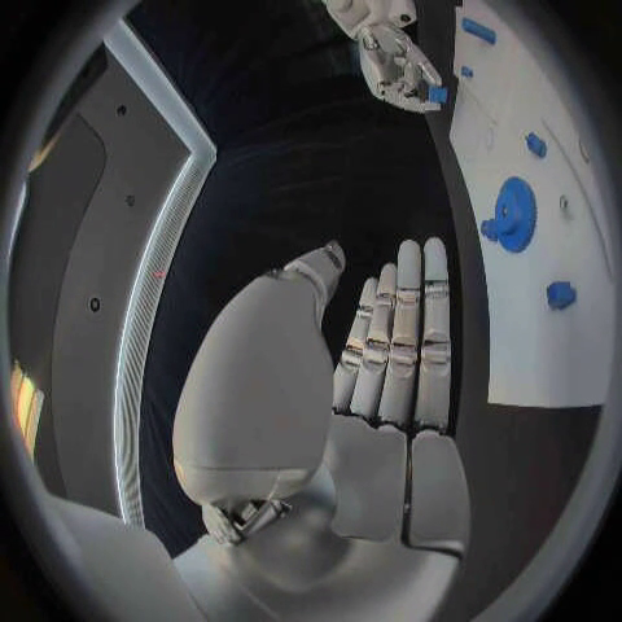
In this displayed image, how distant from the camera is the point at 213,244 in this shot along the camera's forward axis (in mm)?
832

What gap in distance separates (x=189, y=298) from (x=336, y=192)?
2.678 ft

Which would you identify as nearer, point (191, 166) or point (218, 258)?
point (218, 258)

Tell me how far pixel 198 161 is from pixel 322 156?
1208 millimetres

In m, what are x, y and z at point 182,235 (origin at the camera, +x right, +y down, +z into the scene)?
(-0.962, -0.445, 1.027)

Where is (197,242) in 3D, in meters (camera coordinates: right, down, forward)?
(-0.705, -0.332, 0.901)

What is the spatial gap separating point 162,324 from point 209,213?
635 mm

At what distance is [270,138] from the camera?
0.944 metres

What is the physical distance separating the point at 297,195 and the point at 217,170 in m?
0.964

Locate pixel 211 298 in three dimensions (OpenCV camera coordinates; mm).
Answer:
(-466, -47, 725)

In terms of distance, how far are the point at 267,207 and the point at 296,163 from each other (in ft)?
0.785

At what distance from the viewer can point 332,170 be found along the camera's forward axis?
0.650 metres

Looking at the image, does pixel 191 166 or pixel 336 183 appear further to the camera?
pixel 191 166

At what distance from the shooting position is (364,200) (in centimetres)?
55.2

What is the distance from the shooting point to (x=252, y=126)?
43.36 inches

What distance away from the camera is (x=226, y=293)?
698 mm

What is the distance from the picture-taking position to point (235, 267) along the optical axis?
717 millimetres

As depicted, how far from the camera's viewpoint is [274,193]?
2.478 ft

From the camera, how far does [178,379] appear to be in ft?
2.291

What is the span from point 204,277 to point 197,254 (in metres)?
0.189

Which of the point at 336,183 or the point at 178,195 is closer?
the point at 336,183
